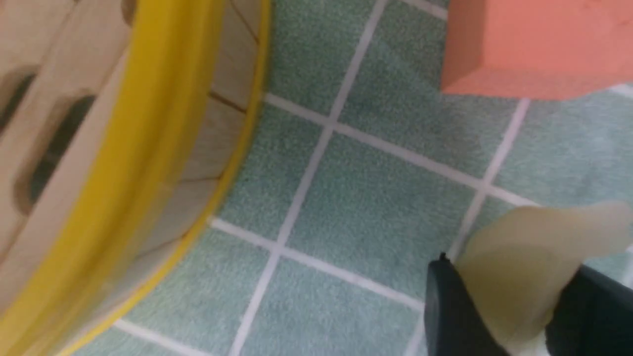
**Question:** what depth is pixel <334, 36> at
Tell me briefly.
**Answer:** From the lens, pixel <334, 36> is about 12.9 cm away.

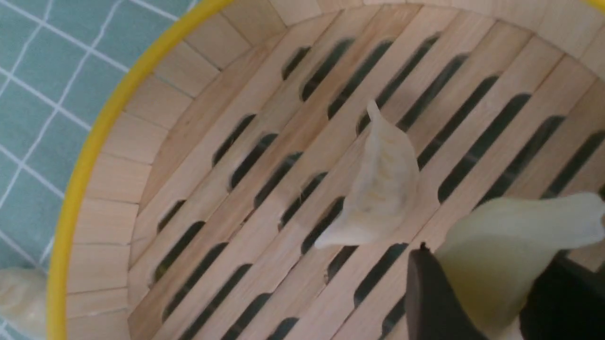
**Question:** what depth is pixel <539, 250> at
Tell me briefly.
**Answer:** From the lens, pixel <539, 250> is about 9.6 cm away.

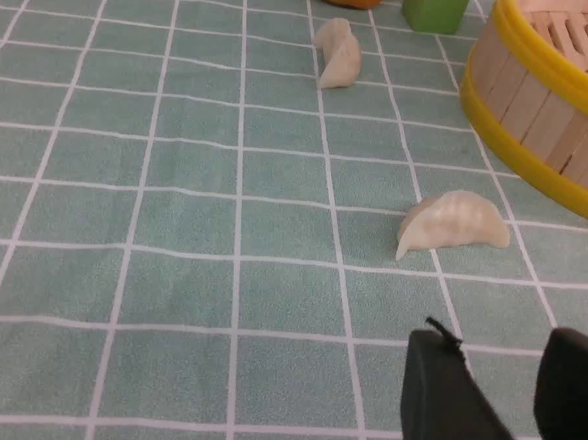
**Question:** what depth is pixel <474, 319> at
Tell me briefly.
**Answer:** From the lens, pixel <474, 319> is about 26.5 cm away.

